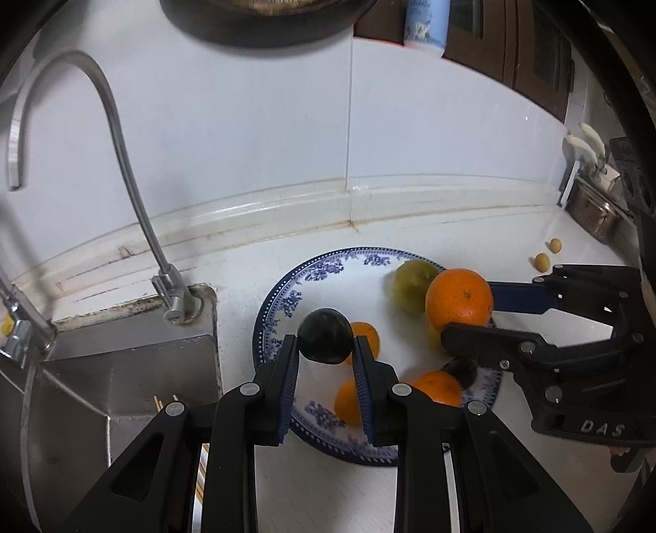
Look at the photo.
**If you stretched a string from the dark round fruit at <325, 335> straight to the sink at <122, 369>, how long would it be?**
241 mm

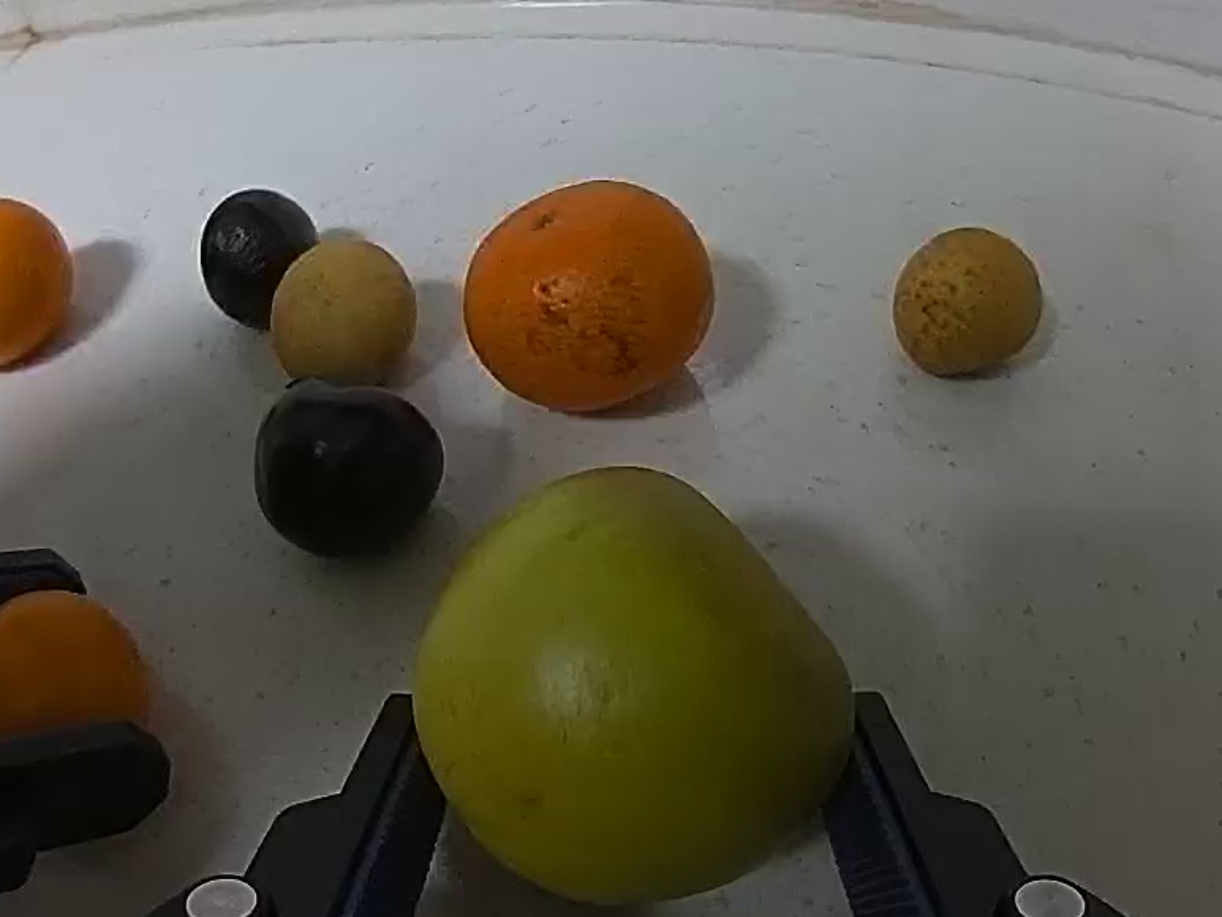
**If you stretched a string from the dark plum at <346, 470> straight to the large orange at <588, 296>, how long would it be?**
45 mm

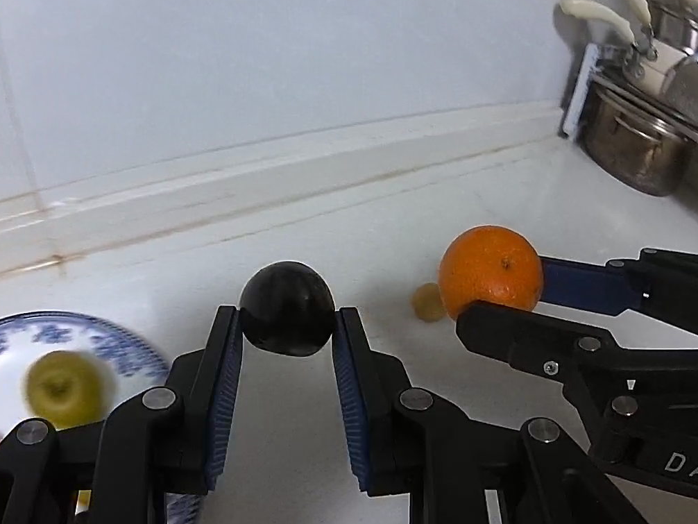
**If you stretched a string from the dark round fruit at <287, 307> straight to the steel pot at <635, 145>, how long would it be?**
616 mm

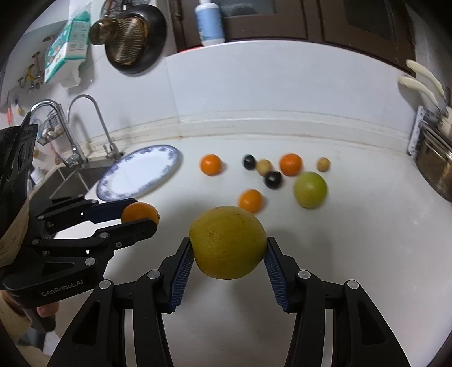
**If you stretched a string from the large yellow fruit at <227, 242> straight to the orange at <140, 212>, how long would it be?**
98 mm

